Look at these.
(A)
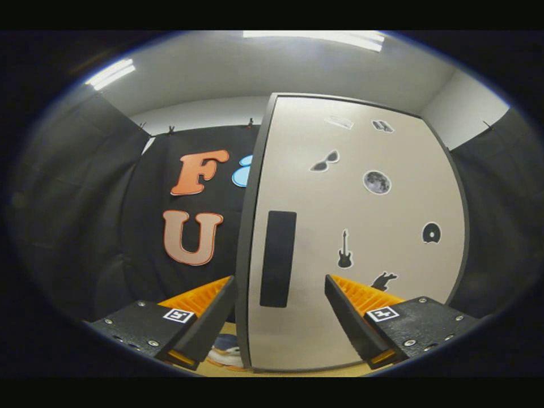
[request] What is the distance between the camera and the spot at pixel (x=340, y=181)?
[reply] 26cm.
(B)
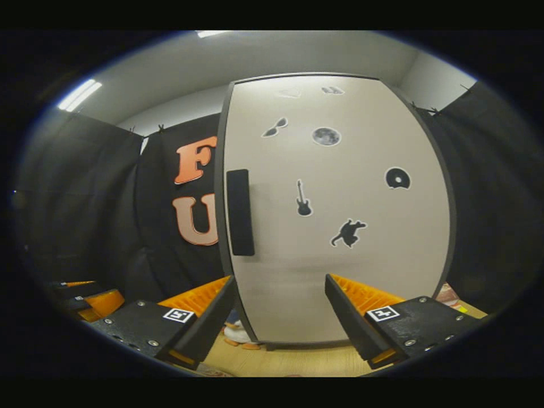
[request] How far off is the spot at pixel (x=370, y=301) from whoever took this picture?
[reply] 8cm.
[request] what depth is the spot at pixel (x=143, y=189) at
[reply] 70cm.
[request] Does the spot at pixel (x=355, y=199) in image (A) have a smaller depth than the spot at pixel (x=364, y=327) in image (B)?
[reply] Nope.
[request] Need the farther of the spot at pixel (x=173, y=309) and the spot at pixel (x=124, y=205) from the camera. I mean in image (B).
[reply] The spot at pixel (x=124, y=205).
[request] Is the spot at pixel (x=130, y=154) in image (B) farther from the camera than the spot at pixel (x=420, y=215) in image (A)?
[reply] Yep.
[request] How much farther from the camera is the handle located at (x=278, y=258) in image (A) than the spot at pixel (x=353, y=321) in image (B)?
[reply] 16cm.
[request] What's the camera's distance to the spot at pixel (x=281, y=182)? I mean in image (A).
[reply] 26cm.
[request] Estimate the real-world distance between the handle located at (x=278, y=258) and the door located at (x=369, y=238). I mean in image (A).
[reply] 13cm.
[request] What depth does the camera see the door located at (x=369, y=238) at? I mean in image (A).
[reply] 22cm.
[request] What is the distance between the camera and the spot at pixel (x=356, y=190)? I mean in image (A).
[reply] 25cm.
